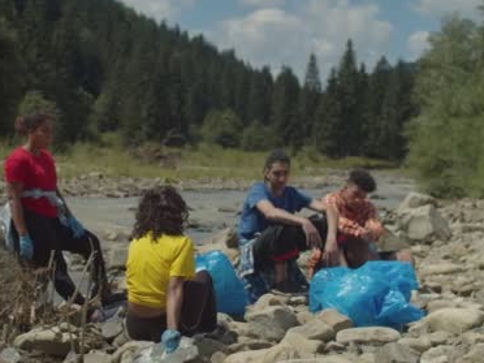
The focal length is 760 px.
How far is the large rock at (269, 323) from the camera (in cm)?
528.5
